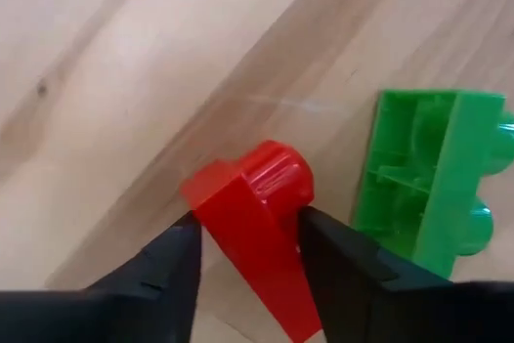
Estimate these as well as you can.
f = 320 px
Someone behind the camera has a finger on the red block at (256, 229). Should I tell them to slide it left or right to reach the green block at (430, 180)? right
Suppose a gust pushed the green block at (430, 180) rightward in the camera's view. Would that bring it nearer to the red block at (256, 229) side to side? no
